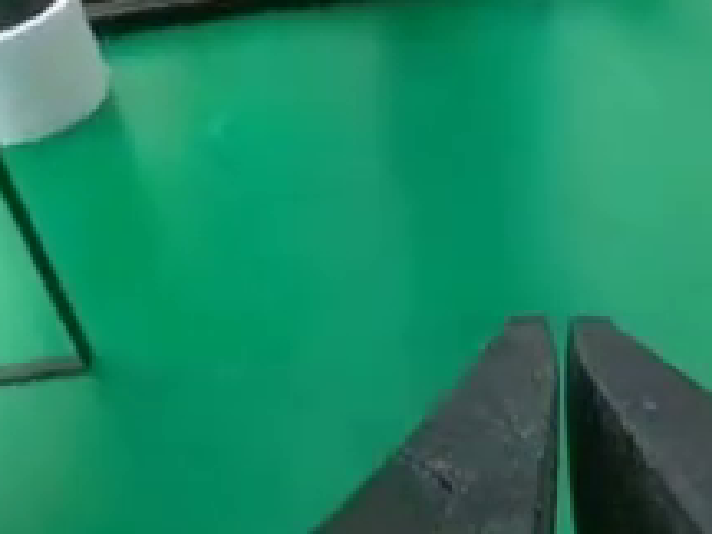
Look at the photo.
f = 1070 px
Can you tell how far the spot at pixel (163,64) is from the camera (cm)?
Approximately 73.0 cm

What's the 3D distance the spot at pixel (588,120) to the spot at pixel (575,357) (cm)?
Approximately 51.7 cm

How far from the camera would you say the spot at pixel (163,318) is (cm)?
Approximately 52.5 cm

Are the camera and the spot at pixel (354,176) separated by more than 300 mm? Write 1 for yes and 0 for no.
1

